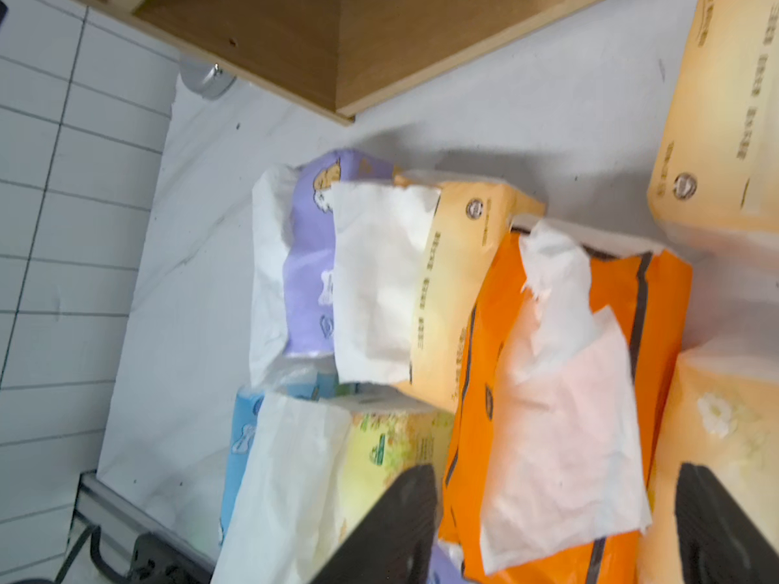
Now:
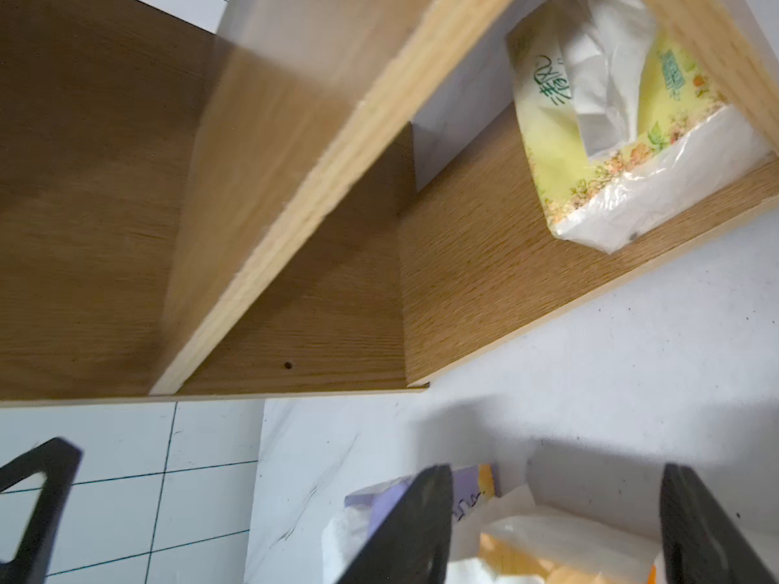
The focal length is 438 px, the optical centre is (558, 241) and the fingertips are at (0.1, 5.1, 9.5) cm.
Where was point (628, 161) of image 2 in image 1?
out of view
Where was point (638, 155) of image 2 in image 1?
out of view
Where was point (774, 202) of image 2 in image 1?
out of view
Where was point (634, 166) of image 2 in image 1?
out of view
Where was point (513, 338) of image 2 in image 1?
[438, 74]
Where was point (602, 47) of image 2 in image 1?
out of view
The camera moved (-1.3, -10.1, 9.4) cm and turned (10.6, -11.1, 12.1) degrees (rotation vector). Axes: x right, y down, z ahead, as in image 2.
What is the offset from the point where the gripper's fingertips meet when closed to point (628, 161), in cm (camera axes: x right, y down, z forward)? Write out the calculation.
In image 1: out of view, so can't triangulate
Depth by eye ≈ 16.6 cm
Right of the camera ≈ 2.7 cm
Down from the camera ≈ -2.8 cm
Offset = (right, down, depth) − fingertips = (2.7, -2.8, 16.6) − (0.1, 5.1, 9.5) = (2.6, -7.9, 7.1) cm
If I closed now, would that point be between the fingertips? no
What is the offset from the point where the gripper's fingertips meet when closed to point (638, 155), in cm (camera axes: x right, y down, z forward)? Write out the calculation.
In image 1: out of view, so can't triangulate
Depth by eye ≈ 16.3 cm
Right of the camera ≈ 3.0 cm
Down from the camera ≈ -3.0 cm
Offset = (right, down, depth) − fingertips = (3.0, -3.0, 16.3) − (0.1, 5.1, 9.5) = (2.9, -8.1, 6.8) cm
If I closed now, would that point be between the fingertips? no
